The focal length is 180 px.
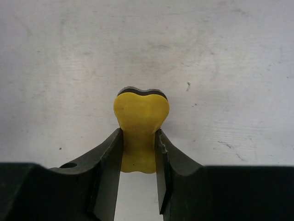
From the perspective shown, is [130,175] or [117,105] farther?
[130,175]

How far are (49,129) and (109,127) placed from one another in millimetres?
99

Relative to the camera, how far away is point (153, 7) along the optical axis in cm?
20.6

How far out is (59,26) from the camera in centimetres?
23.8

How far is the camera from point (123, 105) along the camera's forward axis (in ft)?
0.420

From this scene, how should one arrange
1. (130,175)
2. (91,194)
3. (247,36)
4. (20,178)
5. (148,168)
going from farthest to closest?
(130,175), (247,36), (148,168), (91,194), (20,178)

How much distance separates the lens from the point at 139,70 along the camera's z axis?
0.727ft

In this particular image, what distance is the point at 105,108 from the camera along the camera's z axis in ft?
0.789

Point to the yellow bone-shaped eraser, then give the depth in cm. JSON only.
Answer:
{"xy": [140, 131], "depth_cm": 13.7}

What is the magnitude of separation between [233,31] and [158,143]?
0.157 metres

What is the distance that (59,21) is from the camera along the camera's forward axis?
0.237m

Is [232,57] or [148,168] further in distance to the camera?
[232,57]

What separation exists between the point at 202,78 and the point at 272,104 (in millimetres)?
80

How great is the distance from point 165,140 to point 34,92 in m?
0.237

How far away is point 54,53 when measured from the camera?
24.6 centimetres

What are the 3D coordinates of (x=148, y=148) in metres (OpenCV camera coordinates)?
(0.001, 0.028, 0.145)

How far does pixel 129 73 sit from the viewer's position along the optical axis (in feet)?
0.738

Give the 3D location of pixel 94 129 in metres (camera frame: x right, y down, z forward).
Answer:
(-0.073, 0.023, 0.249)
